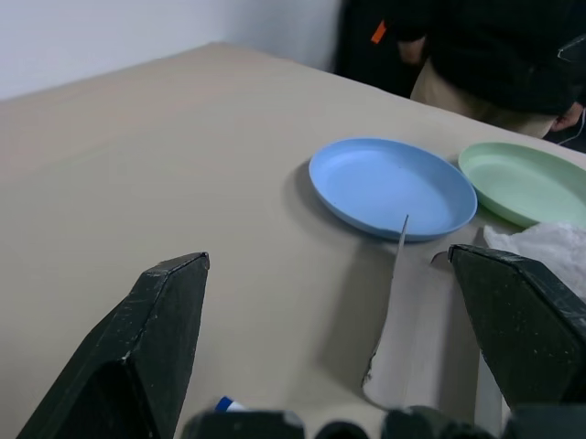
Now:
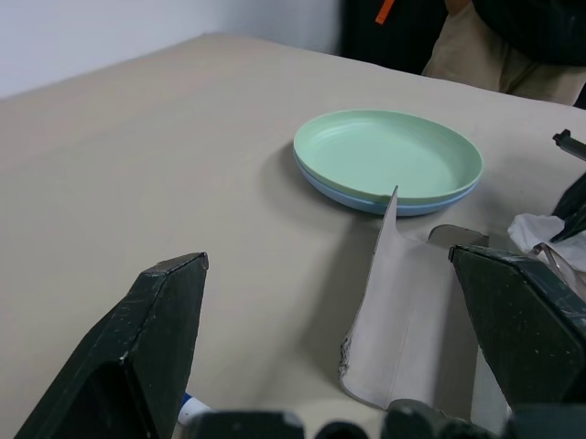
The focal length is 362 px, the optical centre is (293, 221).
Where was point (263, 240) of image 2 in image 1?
[282, 256]
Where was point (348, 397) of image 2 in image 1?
[367, 402]
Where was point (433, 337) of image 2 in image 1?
[436, 351]
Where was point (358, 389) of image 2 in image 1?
[375, 395]
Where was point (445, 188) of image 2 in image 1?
[443, 216]
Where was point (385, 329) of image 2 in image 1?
[396, 344]
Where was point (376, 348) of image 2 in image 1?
[390, 361]
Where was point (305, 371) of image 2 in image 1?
[328, 379]
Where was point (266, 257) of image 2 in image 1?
[287, 273]
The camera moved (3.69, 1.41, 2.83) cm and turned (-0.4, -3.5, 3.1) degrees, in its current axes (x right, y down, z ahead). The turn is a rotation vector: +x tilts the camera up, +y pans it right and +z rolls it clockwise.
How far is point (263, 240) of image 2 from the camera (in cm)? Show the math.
In image 1: (282, 256)
Lens distortion: small
With the camera's turn undone = (282, 256) rotated by (0.4, 3.5, -3.1) degrees = (306, 253)
Disparity in x = 306 - 263 = 43 px
Pixels from centre = 306 - 293 = 13 px
Depth = (focal length · move right - pixels from centre · move ahead) / disparity = (362 · 3.69 - 13 · 2.83) / 43 = (1335.78 - 36.79) / 43 = 1298.99 / 43 = 30.2 cm
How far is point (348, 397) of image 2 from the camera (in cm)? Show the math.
In image 1: (367, 402)
Lens distortion: small
With the camera's turn undone = (367, 402) rotated by (0.4, 3.5, -3.1) degrees = (400, 397)
Disparity in x = 400 - 348 = 52 px
Pixels from centre = 400 - 293 = 107 px
Depth = (focal length · move right - pixels from centre · move ahead) / disparity = (362 · 3.69 - 107 · 2.83) / 52 = (1335.78 - 302.81) / 52 = 1032.97 / 52 = 19.9 cm
